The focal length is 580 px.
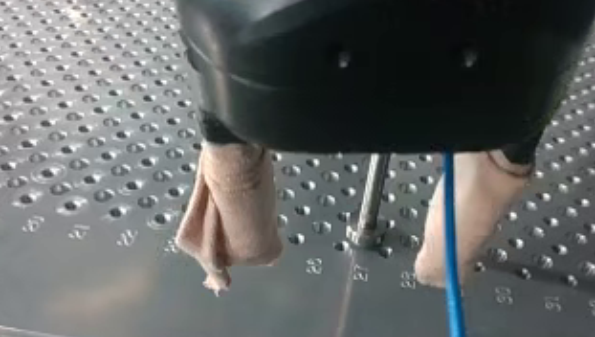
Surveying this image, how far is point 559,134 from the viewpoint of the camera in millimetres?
340

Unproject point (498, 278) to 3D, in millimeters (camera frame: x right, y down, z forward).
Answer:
(85, 46, 239)

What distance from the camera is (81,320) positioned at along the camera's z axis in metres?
0.208

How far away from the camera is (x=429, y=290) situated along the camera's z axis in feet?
0.758

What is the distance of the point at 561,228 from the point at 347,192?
0.103 m

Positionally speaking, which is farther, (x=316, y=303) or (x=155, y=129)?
(x=155, y=129)

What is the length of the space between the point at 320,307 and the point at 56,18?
0.310 m

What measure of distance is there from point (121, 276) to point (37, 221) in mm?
51

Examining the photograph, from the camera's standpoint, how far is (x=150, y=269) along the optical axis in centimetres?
23.1

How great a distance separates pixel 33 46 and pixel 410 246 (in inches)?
10.86

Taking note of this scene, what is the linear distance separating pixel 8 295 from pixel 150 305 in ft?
0.168

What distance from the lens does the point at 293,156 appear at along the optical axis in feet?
0.994

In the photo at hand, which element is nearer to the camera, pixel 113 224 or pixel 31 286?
pixel 31 286

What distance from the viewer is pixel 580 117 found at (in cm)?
36.2

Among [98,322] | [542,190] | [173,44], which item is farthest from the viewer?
[173,44]

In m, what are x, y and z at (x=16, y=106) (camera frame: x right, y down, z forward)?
(-0.151, -0.033, 0.323)

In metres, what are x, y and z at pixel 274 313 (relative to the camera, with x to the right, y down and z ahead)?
(-0.009, 0.054, 0.217)

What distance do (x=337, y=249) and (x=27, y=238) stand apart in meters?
0.128

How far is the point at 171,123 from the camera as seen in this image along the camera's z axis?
0.326 meters

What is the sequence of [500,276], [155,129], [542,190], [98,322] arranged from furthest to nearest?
1. [155,129]
2. [542,190]
3. [500,276]
4. [98,322]

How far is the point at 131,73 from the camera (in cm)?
36.5

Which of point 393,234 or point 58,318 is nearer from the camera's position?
point 58,318

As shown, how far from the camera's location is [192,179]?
28.1 cm
